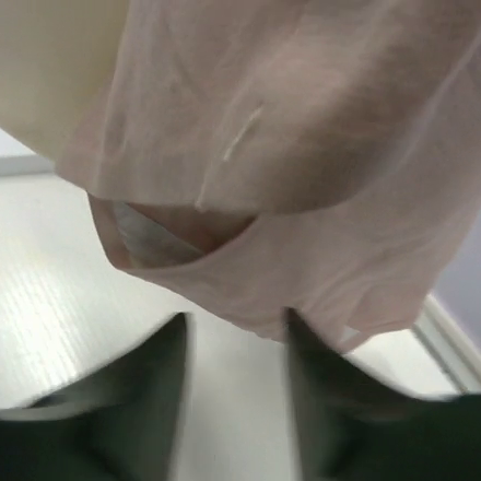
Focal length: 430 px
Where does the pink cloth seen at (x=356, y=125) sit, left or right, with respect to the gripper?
right
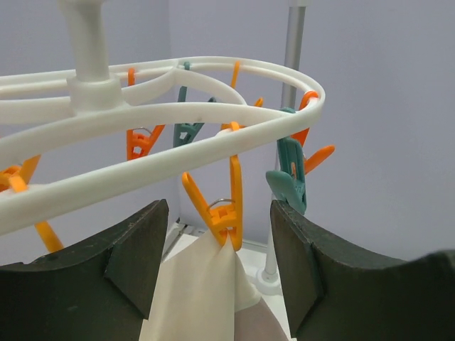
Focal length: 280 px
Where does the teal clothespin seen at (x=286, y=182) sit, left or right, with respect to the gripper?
right
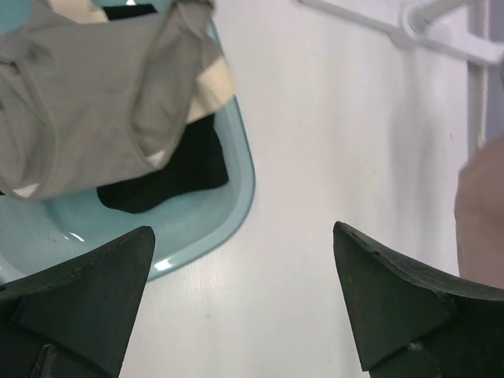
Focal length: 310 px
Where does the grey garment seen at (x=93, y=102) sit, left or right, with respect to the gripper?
left
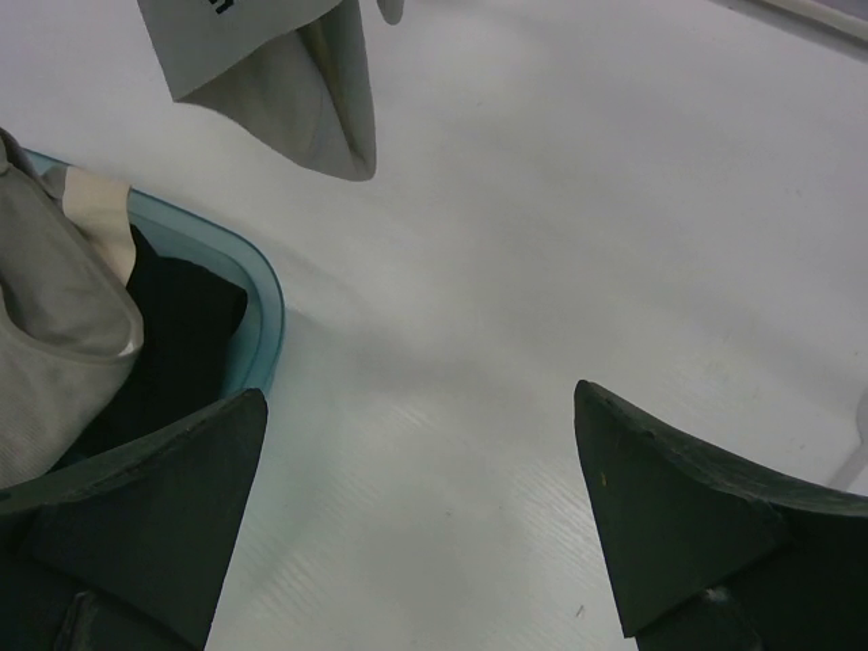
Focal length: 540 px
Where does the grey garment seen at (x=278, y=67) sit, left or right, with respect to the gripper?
left
